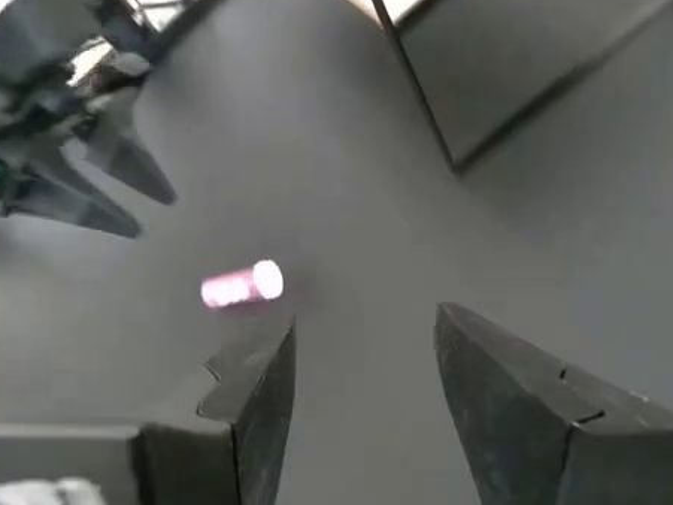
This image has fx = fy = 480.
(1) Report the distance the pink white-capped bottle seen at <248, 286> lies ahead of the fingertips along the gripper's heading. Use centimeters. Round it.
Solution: 23 cm.
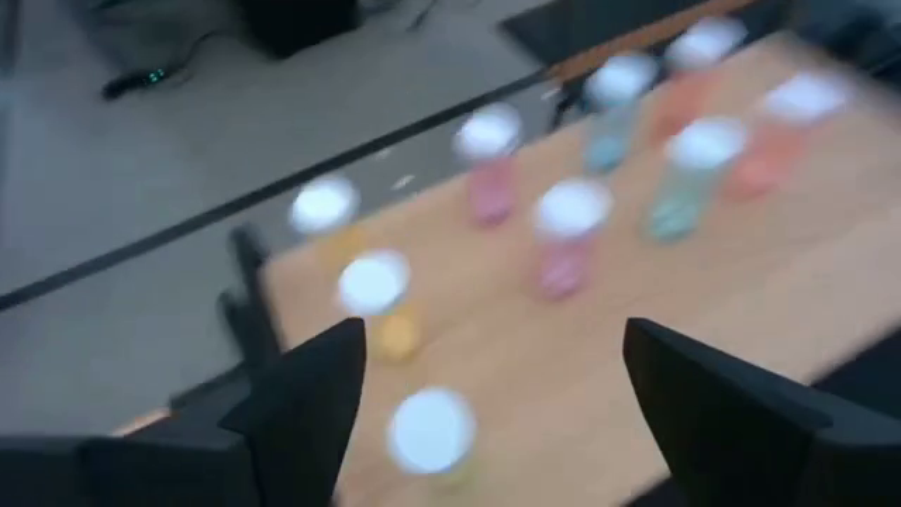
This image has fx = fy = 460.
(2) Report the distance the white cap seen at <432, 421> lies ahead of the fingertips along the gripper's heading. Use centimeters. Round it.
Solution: 3 cm.
